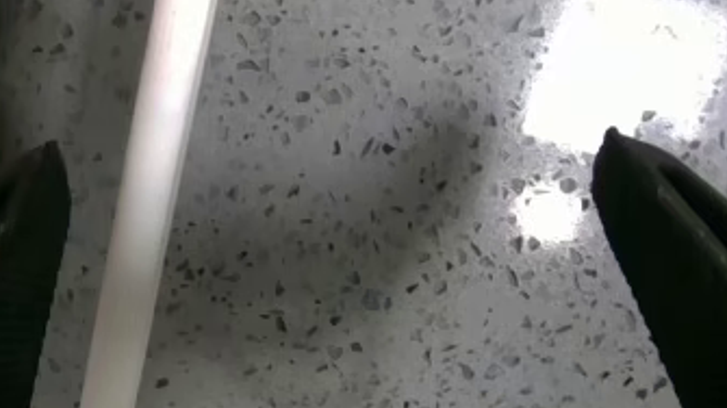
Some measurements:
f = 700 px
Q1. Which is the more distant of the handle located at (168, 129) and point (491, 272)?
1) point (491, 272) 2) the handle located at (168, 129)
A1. 1

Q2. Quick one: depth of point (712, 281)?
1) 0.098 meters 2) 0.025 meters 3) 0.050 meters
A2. 1

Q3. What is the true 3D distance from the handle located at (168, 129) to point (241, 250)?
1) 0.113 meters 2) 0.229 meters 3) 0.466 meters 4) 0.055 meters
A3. 4

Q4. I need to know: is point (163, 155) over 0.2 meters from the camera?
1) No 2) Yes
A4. 1

